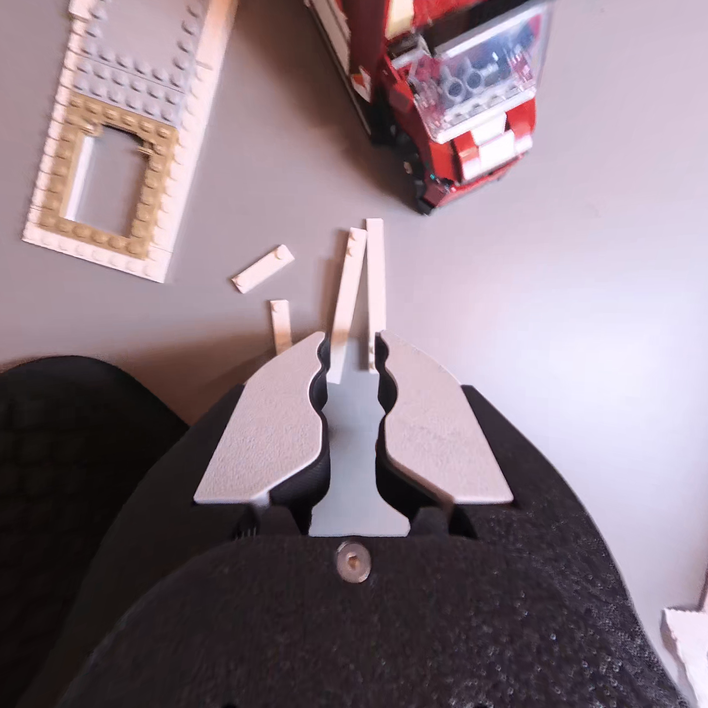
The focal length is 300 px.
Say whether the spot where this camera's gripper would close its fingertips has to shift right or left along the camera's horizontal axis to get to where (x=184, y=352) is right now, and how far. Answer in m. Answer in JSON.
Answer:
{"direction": "left", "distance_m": 0.088}

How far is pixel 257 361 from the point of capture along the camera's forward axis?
0.519 feet

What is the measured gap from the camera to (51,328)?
0.150 m

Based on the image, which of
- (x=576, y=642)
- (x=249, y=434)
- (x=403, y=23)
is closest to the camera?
(x=576, y=642)

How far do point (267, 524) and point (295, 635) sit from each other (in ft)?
0.063

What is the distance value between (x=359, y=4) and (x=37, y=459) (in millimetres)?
227

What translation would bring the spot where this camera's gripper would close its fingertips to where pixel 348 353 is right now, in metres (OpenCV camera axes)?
(-0.003, 0.008, 0.017)

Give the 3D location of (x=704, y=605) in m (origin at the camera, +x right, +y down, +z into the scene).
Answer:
(0.215, 0.154, 0.182)

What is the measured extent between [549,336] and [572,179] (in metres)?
0.085

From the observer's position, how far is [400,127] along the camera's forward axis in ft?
0.441

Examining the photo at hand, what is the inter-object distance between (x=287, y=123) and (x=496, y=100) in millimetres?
97

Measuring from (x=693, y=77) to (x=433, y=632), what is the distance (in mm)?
282

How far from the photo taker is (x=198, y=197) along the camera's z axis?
0.150m

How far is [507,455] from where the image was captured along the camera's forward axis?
0.237ft

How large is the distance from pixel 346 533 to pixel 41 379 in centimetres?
16.9

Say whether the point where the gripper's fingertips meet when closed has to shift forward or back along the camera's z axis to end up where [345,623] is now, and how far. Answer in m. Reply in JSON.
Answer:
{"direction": "back", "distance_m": 0.101}

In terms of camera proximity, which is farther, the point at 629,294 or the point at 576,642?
the point at 629,294

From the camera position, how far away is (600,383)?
0.561 feet

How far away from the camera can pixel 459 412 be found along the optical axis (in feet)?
0.278

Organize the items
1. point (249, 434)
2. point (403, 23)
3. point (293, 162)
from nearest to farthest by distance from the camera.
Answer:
point (249, 434) < point (403, 23) < point (293, 162)

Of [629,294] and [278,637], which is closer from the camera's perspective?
[278,637]

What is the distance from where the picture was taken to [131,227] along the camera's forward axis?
0.488 feet

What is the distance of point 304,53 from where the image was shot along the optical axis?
14.8 centimetres

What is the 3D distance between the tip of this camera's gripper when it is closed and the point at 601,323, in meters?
0.143

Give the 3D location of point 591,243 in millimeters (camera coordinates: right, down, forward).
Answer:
(132, -61, 164)

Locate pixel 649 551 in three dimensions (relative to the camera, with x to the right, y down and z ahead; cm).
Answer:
(18.0, 12.0, 18.1)

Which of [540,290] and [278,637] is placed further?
[540,290]
